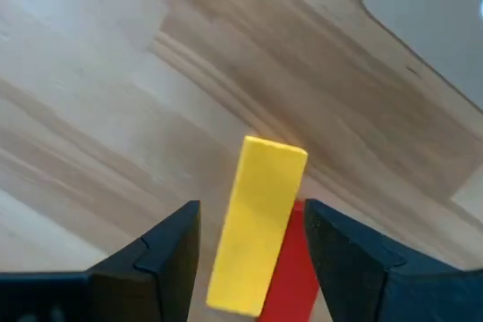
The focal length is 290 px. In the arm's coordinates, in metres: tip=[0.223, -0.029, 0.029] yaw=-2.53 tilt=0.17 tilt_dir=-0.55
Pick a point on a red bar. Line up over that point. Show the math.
Red bar: at (294, 268)
Where the gripper would land: (255, 186)
Gap right in the picture ≈ 0.022 m
Gap up in the picture ≈ -0.044 m
Picture right, in the arm's axes = (cos(yaw), sin(yaw)) = (cos(-2.53), sin(-2.53)) = (-0.819, -0.574)
Picture up, in the arm's axes = (-sin(yaw), cos(yaw)) = (0.574, -0.819)
Move = gap right · picture right + gap up · picture up = 0.022 · (-0.819, -0.574) + (-0.044) · (0.574, -0.819) = (-0.043, 0.023) m
New position = tip + move = (0.223, -0.029) + (-0.043, 0.023) = (0.180, -0.006) m
Length of the move = √((-0.043)² + 0.023²) = 0.049 m
Lined up before moving (within 0.02 m)? 0.049 ≥ 0.02, so no
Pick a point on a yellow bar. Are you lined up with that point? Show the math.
Yellow bar: at (260, 210)
Where the gripper would land: (255, 186)
Gap right in the picture ≈ 0.003 m
Gap up in the picture ≈ -0.012 m
Picture right, in the arm's axes = (cos(yaw), sin(yaw)) = (cos(-2.53), sin(-2.53)) = (-0.819, -0.574)
Picture up, in the arm's axes = (-sin(yaw), cos(yaw)) = (0.574, -0.819)
Move = gap right · picture right + gap up · picture up = 0.003 · (-0.819, -0.574) + (-0.012) · (0.574, -0.819) = (-0.009, 0.008) m
New position = tip + move = (0.223, -0.029) + (-0.009, 0.008) = (0.214, -0.021) m
Length of the move = √((-0.009)² + 0.008²) = 0.012 m
Lined up (within 0.02 m)? 0.012 < 0.02, so yes
